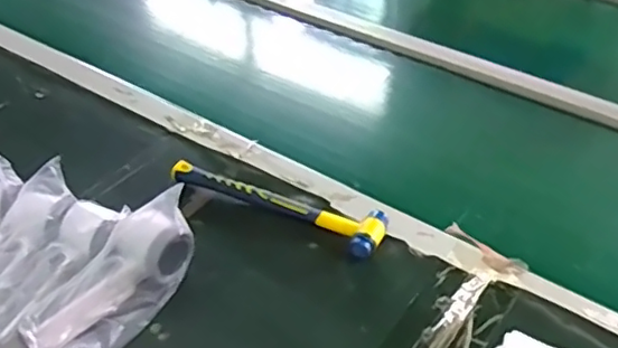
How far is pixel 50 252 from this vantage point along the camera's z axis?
60.8 cm

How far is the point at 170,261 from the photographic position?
2.067 ft

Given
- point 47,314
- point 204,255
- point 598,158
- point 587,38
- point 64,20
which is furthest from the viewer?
point 587,38

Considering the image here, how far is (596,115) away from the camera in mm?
852

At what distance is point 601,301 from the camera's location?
2.086 feet

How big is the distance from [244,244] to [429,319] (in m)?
0.203

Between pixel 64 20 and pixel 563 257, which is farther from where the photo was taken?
pixel 64 20

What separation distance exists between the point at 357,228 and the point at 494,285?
0.473 ft

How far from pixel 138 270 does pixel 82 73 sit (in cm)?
42.1

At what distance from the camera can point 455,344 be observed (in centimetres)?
57.9

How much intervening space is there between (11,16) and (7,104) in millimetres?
832

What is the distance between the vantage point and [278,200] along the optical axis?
70.8 centimetres

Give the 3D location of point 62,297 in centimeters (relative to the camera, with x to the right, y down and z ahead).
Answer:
(-21.2, 10.6, 56.9)

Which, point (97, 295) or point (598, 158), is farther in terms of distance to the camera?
point (598, 158)

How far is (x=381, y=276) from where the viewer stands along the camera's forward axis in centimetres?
65.3

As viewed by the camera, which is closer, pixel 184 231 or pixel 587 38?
pixel 184 231

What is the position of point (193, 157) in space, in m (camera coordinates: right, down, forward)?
(-0.138, -0.020, 0.793)

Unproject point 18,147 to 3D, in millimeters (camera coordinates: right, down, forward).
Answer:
(-361, -33, 827)

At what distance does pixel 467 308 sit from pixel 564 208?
0.197 meters

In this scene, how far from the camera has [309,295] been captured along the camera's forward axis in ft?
2.088

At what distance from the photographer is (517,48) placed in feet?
6.753

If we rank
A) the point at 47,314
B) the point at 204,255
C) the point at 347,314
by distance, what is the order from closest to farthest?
the point at 47,314 → the point at 347,314 → the point at 204,255

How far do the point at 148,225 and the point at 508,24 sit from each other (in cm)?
165.9
